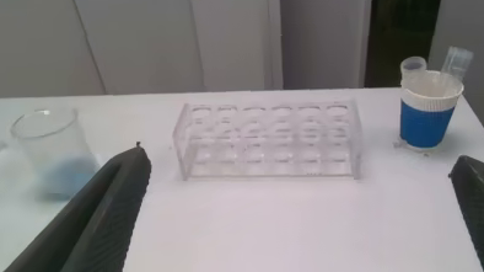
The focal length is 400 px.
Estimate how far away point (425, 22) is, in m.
2.62
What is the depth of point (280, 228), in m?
0.47
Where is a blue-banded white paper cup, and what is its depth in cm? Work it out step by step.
Pixel: (433, 92)
Endpoints: (409, 146), (439, 73)
Size in pixels = sqrt((439 - 409)^2 + (146 - 73)^2) = 79 px
Actual size ≈ 10.2 cm
Distance = focal length * actual size / size in pixels = 400 * 10.2 / 79 = 51.6 cm
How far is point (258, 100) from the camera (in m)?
0.69
